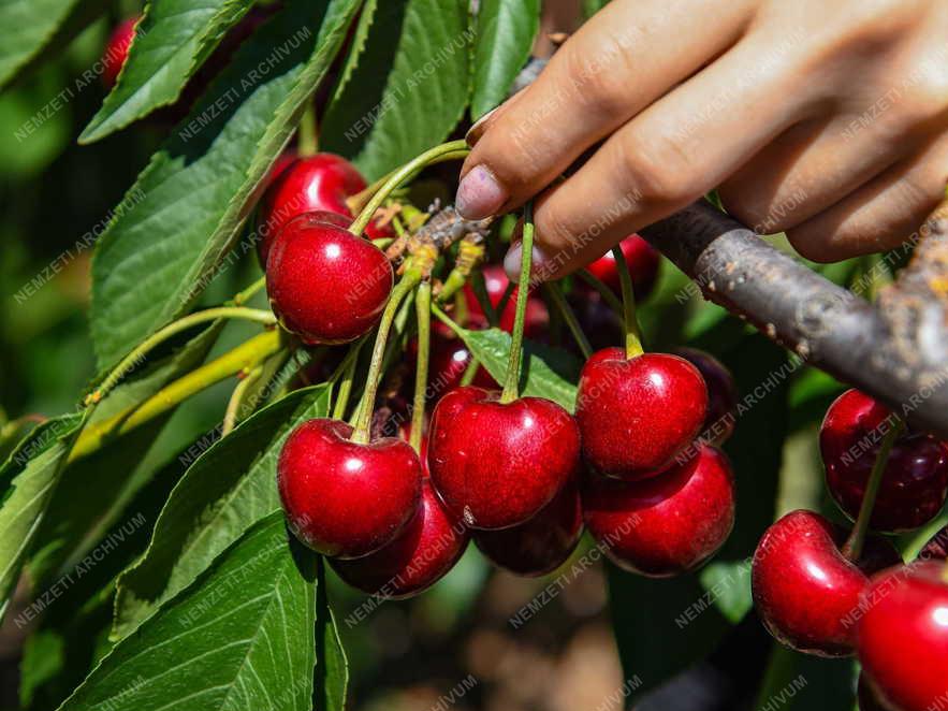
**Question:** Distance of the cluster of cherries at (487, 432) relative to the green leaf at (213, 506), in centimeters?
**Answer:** Looks like 6.1 cm.

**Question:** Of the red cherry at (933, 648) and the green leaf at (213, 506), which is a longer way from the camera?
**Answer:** That would be the green leaf.

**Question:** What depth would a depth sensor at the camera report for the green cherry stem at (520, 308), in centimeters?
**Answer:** The camera is 30.7 cm from the green cherry stem at (520, 308).

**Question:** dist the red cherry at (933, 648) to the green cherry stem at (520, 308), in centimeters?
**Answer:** It's about 10.1 cm.

